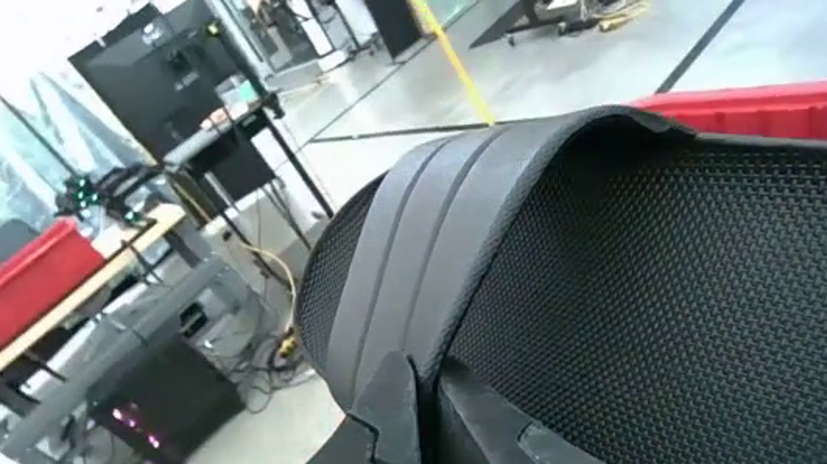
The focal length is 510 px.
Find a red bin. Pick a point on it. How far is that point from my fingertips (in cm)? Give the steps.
Where the fingertips would meet: at (427, 373), depth ≈ 11.0 cm
Red bin: at (22, 288), depth ≈ 204.8 cm
Ahead = object depth - fingertip depth = 204.8 - 11.0 = 193.8 cm
Right of the fingertips ≈ -148.0 cm
Down from the fingertips ≈ -0.4 cm
Straight-line distance = sqrt(ahead^2 + right^2 + down^2) = sqrt(193.8^2 + (-148.0)^2 + (-0.4)^2) = 243.8 cm
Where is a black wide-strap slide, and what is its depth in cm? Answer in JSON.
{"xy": [603, 262], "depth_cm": 14.3}
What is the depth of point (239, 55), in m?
2.343
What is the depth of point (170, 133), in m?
2.508
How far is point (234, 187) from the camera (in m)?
3.059
